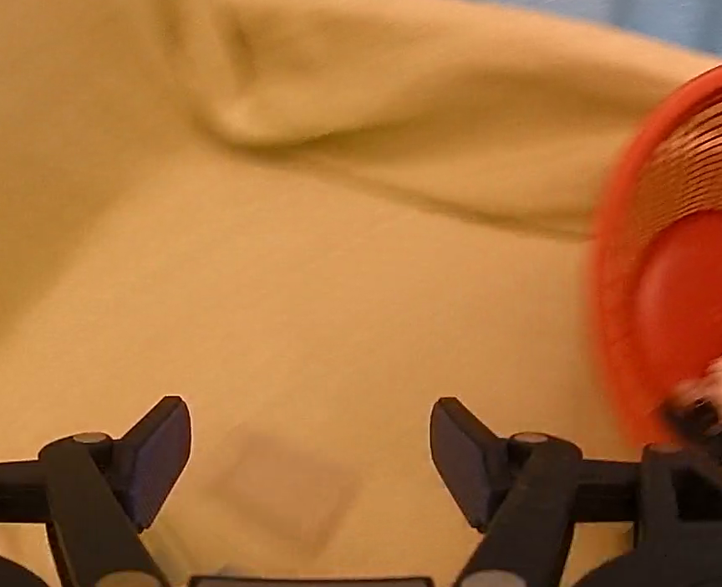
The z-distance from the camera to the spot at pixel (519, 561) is 0.068 m.
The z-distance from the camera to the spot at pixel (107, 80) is 0.411 m.
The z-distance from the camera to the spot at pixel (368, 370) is 0.390 m.
